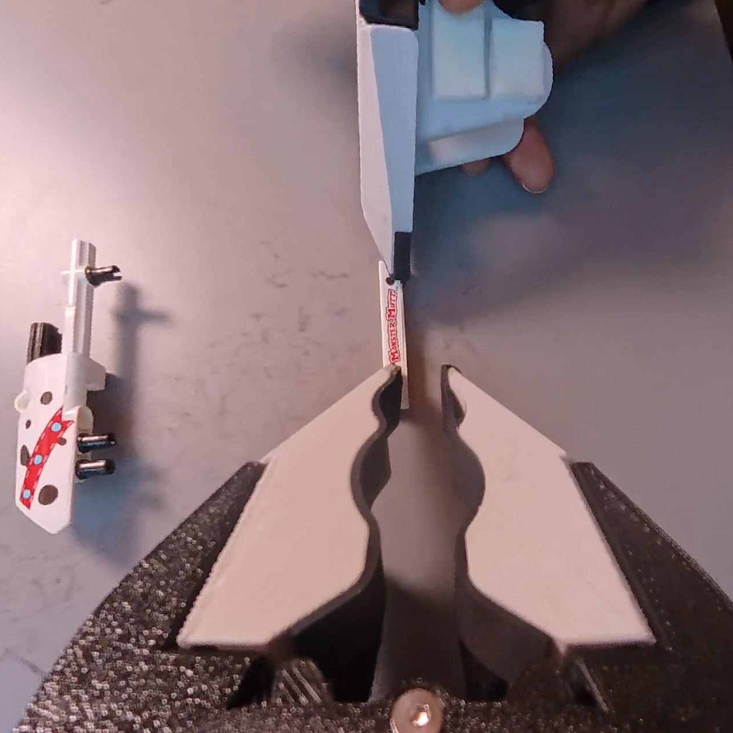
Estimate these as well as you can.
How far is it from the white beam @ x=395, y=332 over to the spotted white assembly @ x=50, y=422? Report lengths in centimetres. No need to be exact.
11 centimetres

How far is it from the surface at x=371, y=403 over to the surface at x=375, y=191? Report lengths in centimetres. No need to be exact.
7 centimetres

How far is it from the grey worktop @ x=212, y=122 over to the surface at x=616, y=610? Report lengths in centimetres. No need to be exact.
22 centimetres

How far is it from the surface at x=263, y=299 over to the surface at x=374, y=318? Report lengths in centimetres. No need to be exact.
4 centimetres

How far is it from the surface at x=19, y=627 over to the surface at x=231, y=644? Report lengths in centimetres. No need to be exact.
12 centimetres

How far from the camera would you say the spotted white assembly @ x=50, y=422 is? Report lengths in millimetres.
151 millimetres

